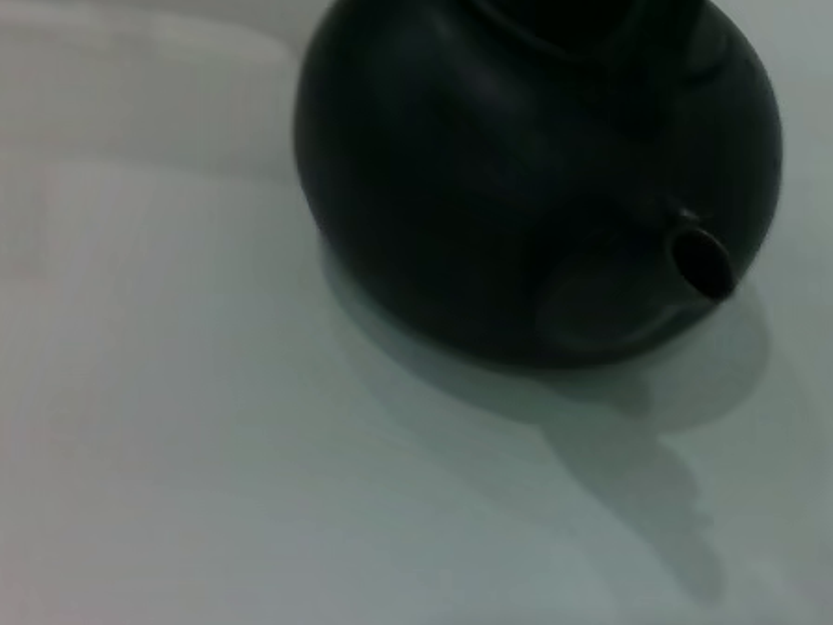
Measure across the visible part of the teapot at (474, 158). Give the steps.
Physical size ≈ 12.0 cm
Edges: (296, 158), (781, 158)
Size in pixels = 781 − 296 = 485 px
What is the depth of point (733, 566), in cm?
28.1
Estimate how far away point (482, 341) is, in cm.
27.6
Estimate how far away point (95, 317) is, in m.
0.282
